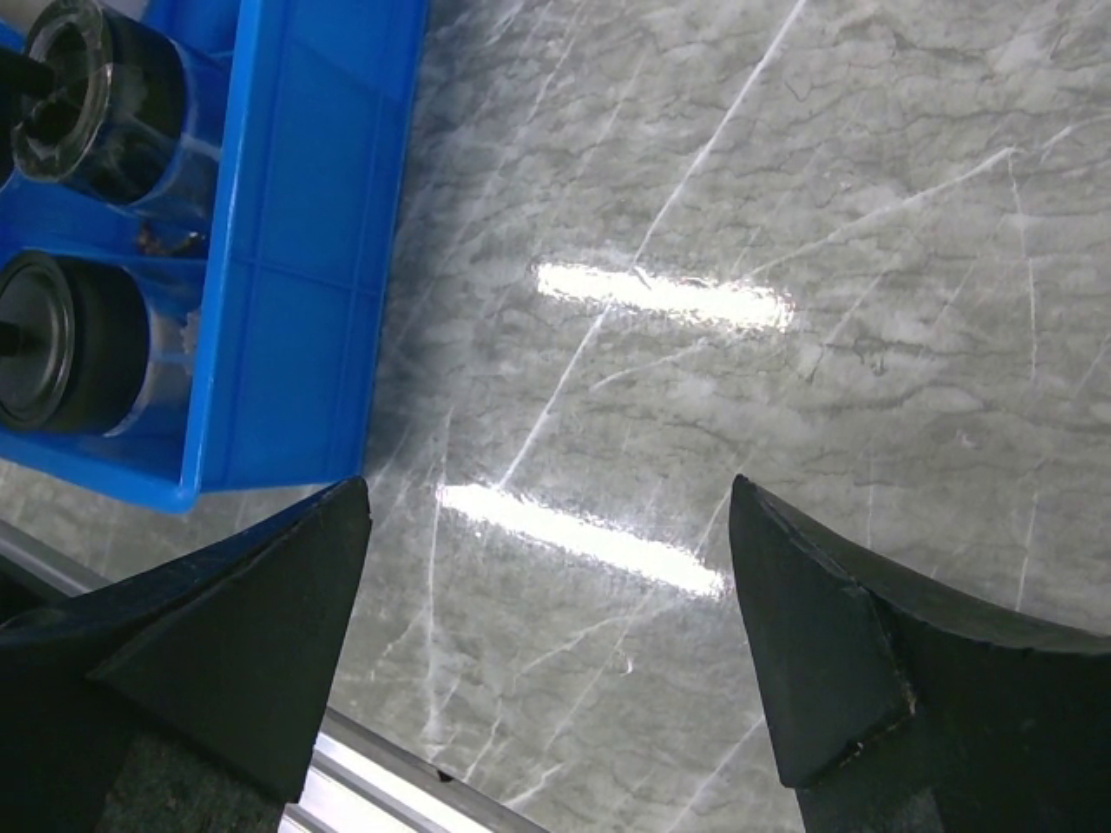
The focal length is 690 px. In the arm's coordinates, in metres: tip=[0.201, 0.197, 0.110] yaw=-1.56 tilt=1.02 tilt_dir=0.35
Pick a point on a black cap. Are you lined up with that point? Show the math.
Black cap: pixel (75, 330)
Going straight down, the gripper lands at: (693, 480)
Gap right in the image ≈ -0.163 m
Gap up in the image ≈ 0.048 m
Image right, in the arm's axes = (cos(yaw), sin(yaw)) = (cos(-1.56), sin(-1.56)) = (0.011, -1.000)
Image up, in the arm's axes = (-sin(yaw), cos(yaw)) = (1.000, 0.011)
Move = gap right × image right + gap up × image up = -0.163 × (0.011, -1.000) + 0.048 × (1.000, 0.011) = (0.046, 0.164) m
Target = tip + move = (0.201, 0.197) + (0.046, 0.164) = (0.247, 0.361) m
Distance to move = √(0.046² + 0.164²) = 0.170 m
Lined up (within 0.02 m)? 0.170 ≥ 0.02, so no
